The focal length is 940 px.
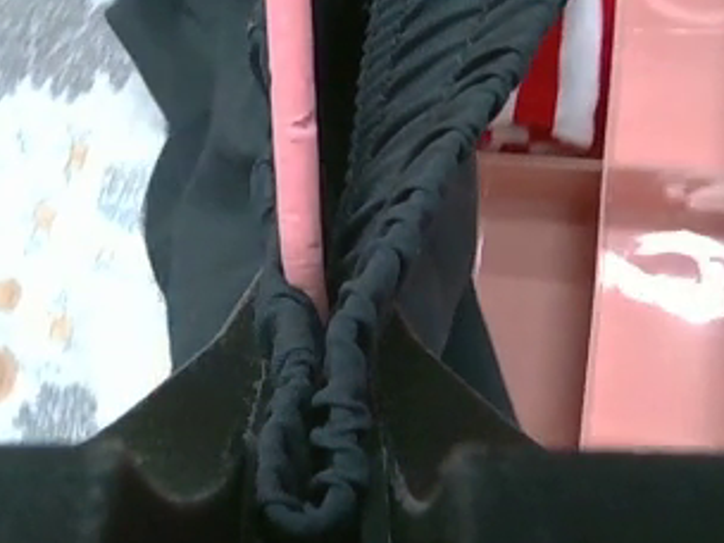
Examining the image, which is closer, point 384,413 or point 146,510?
point 146,510

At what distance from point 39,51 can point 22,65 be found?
0.012 meters

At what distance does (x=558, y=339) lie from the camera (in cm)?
38.6

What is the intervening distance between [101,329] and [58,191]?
0.076m

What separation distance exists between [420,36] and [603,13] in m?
0.234

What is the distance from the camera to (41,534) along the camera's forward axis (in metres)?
0.033

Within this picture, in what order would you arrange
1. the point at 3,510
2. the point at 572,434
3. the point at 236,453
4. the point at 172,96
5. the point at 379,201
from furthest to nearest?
the point at 172,96 > the point at 572,434 > the point at 379,201 > the point at 236,453 > the point at 3,510

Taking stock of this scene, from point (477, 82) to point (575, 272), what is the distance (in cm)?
27.6

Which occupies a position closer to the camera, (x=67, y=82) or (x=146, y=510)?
(x=146, y=510)

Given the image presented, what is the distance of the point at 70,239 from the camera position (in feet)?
1.503

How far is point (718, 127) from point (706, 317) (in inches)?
3.13

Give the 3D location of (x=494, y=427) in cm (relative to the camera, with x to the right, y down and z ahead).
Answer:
(1.2, 1.4, 8.7)

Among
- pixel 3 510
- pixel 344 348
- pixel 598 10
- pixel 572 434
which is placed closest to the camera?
pixel 3 510

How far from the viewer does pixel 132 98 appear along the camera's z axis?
462mm

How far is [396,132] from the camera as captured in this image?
0.416 feet

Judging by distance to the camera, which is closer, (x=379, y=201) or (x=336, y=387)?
(x=336, y=387)

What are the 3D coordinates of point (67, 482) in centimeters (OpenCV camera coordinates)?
(-1.1, 0.8, 3.4)

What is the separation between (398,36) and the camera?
0.128 meters

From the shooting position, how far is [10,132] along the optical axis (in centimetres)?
47.7

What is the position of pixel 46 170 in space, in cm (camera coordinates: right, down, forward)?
(-16.1, -5.2, 46.8)

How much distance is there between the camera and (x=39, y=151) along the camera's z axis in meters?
0.471

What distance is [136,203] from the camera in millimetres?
452

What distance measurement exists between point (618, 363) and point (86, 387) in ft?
0.789
